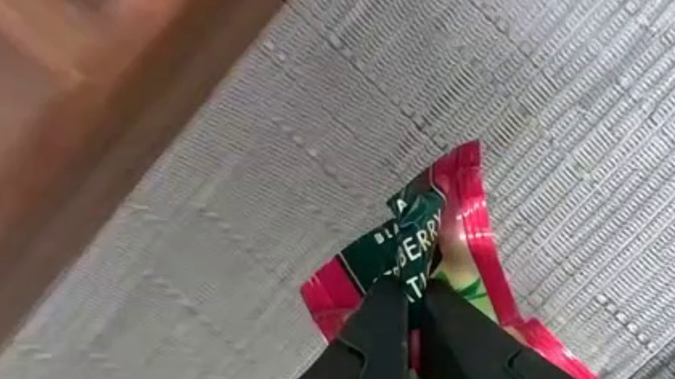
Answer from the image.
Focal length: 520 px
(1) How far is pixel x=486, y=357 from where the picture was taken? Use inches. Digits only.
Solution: 2.7
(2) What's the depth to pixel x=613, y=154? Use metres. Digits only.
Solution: 0.127
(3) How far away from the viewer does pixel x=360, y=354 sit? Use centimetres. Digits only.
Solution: 7.1
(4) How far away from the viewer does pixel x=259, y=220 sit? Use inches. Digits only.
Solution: 5.5
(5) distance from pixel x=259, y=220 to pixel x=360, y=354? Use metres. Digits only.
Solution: 0.074
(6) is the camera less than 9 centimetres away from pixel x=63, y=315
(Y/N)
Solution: N
